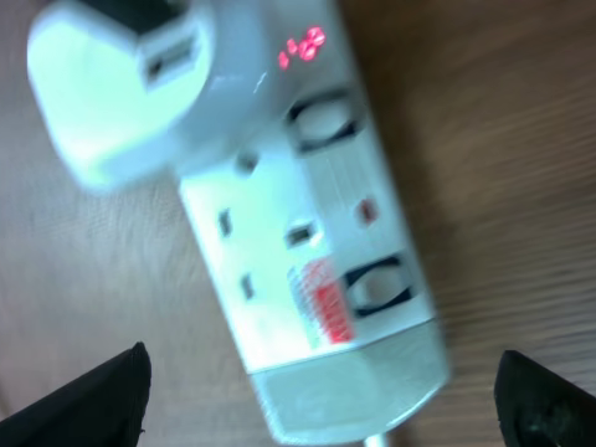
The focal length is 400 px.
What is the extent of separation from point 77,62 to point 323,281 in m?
0.090

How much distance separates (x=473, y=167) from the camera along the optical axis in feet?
0.433

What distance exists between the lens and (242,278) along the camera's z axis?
0.450ft

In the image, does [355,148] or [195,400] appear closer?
[355,148]

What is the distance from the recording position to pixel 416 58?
5.20 inches

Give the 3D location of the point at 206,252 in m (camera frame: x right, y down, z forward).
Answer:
(-0.031, 0.010, 0.140)

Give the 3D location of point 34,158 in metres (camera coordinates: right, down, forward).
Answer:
(-0.116, -0.029, 0.183)

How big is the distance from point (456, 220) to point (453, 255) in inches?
0.49

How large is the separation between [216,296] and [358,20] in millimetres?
117

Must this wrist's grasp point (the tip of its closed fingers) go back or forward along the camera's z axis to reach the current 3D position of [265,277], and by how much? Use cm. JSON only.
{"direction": "forward", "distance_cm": 4.0}

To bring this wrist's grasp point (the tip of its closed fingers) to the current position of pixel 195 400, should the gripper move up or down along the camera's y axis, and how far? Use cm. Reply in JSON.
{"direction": "down", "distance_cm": 4.3}

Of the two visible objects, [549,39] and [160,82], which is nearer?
[160,82]

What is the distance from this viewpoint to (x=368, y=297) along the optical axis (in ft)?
0.414

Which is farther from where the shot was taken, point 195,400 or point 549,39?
point 195,400

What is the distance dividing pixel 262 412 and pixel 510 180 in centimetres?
13.3

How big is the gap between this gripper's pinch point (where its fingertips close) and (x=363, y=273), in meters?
0.039

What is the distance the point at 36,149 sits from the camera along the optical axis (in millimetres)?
182

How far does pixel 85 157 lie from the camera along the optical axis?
10.7 cm

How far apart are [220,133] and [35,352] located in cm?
16.7

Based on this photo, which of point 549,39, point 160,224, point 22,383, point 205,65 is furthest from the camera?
point 22,383

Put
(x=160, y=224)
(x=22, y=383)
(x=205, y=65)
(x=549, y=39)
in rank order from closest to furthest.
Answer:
(x=205, y=65)
(x=549, y=39)
(x=160, y=224)
(x=22, y=383)

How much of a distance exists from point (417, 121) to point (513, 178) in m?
0.037

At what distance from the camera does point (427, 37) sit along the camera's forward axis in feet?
0.427

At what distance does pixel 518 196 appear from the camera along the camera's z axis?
0.129 meters

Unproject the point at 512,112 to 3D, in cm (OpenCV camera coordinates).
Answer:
(7.0, -3.6, 12.6)

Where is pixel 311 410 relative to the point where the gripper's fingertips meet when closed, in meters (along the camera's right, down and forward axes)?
(-0.001, 0.029, 0.043)

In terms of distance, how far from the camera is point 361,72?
5.41 inches
